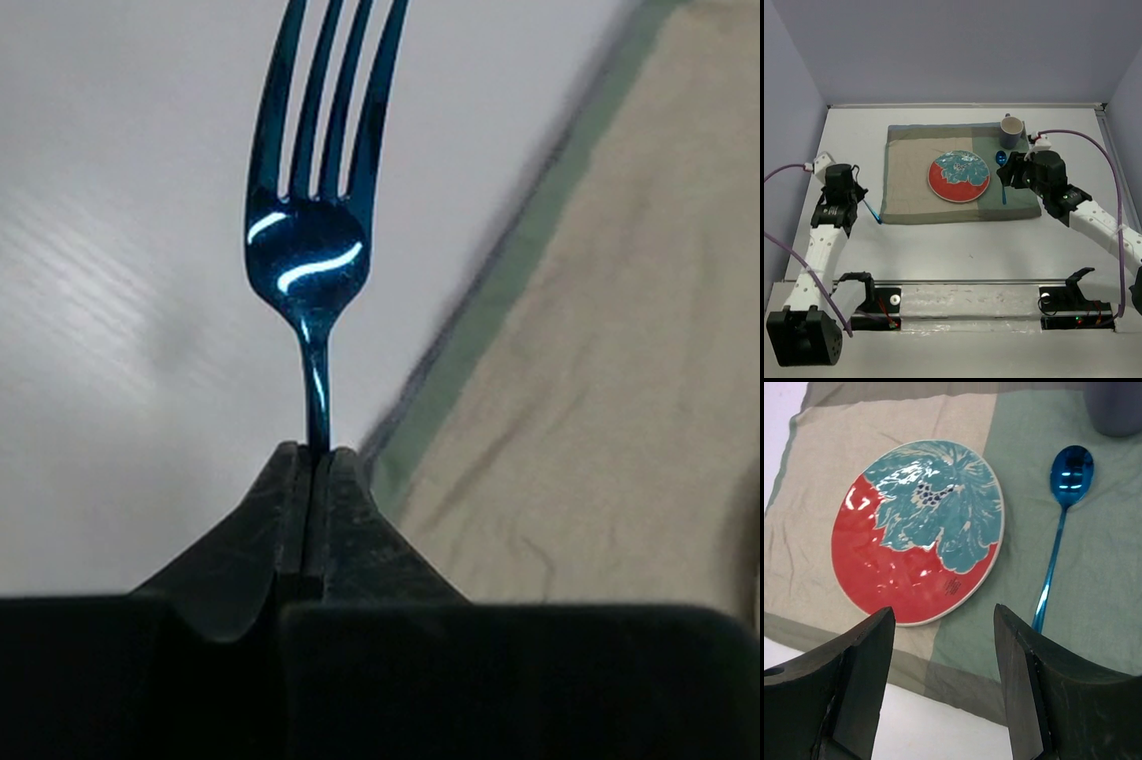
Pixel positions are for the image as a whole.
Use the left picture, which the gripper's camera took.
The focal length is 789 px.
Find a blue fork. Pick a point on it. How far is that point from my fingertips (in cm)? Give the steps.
Where the fingertips would meet: at (320, 456), depth ~ 14.9 cm
Blue fork: at (316, 240), depth ~ 13.8 cm
Forward = object depth - fingertip depth = 13.8 - 14.9 = -1.1 cm
Right of the fingertips ~ 0.0 cm
Down from the fingertips ~ -3.9 cm
Total distance = sqrt(forward**2 + right**2 + down**2) = sqrt((-1.1)**2 + 0.0**2 + (-3.9)**2) = 4.1 cm
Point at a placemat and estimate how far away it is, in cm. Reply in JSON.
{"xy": [668, 338], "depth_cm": 32.9}
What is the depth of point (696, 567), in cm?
32.9
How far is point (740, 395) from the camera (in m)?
0.340
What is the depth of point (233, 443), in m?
0.278
